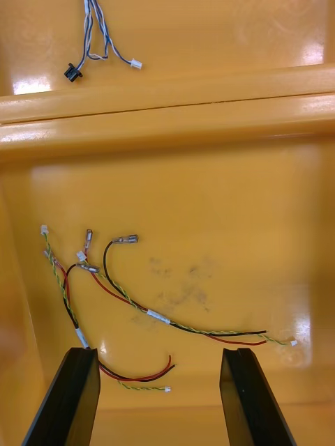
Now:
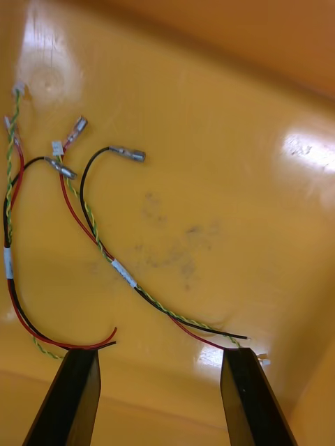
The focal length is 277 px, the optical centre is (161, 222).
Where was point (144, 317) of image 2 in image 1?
[186, 341]
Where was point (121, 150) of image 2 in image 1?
[120, 239]
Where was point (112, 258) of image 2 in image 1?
[146, 310]
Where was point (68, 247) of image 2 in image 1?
[114, 313]
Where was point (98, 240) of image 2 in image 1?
[131, 302]
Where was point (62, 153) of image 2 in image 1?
[85, 257]
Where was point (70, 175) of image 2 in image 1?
[95, 270]
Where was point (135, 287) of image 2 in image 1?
[170, 323]
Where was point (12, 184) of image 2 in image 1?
[64, 287]
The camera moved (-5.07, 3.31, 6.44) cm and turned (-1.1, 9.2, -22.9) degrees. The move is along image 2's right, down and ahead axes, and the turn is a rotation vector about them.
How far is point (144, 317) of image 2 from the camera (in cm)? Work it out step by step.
In image 1: (186, 341)
Lens distortion: small
Without the rotation = (186, 341) rotated by (1.1, -9.2, 22.9) degrees = (95, 328)
Shift in x = 95 - 144 = -49 px
Pixels from centre = 95 - 161 = -66 px
Depth = (focal length * move right - pixels from centre * move ahead) / shift = (277 * (-5.07) - (-66) * 6.44) / (-49) = (-1404.39 - (-425.04)) / (-49) = -979.35 / (-49) = 20.0 cm
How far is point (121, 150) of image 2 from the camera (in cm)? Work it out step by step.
In image 1: (120, 239)
Lens distortion: small
Without the rotation = (120, 239) rotated by (1.1, -9.2, 22.9) degrees = (72, 207)
Shift in y = 207 - 150 = 57 px
Pixels from centre = 207 - 222 = -15 px
Depth = (focal length * move down - pixels from centre * move ahead) / shift = (277 * 3.31 - (-15) * 6.44) / 57 = (916.87 - (-96.6)) / 57 = 1013.47 / 57 = 17.8 cm
